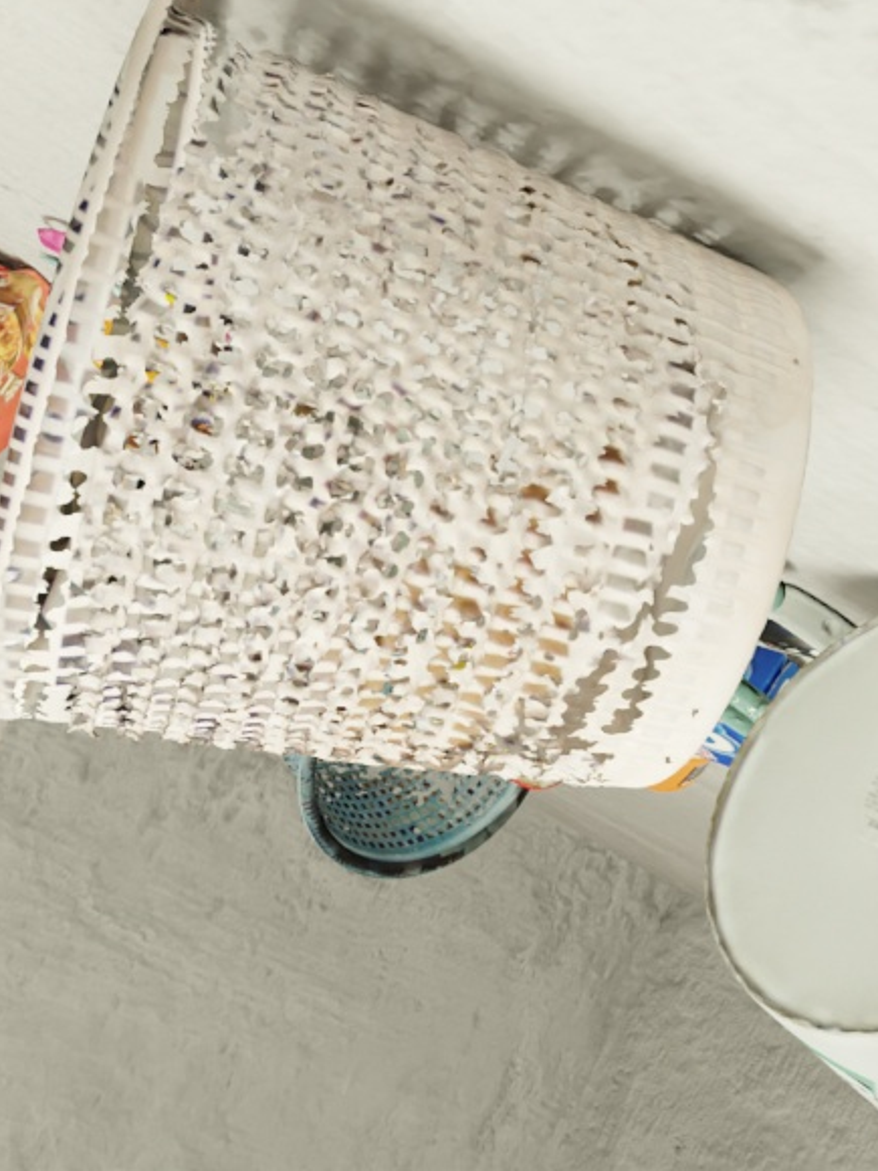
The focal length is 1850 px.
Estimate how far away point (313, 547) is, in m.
1.12
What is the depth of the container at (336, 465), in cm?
92.9
